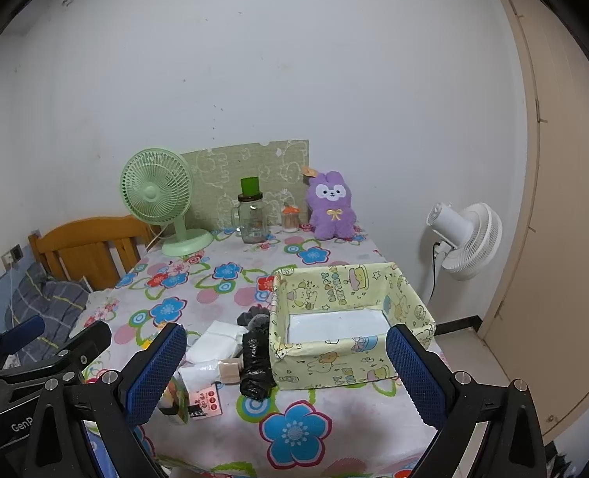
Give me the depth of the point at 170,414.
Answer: roughly 0.200 m
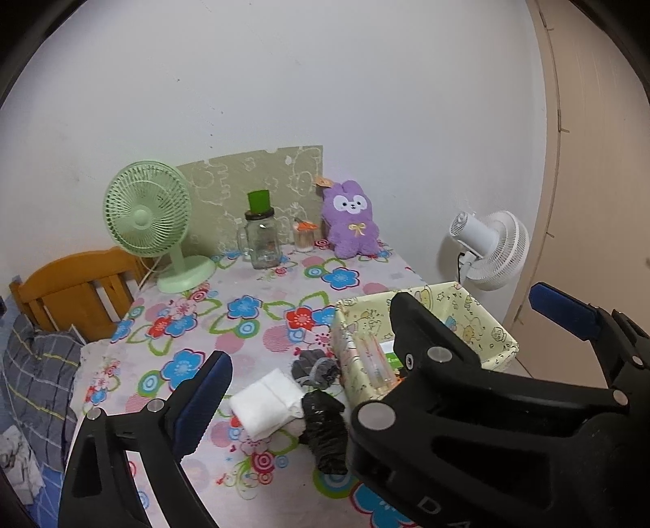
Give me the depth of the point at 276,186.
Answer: roughly 0.648 m
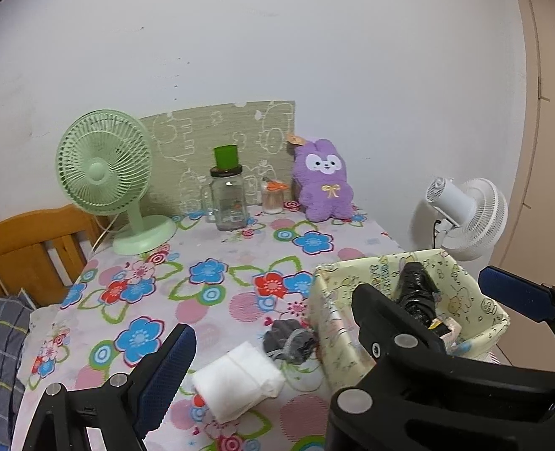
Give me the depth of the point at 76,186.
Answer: roughly 0.389 m
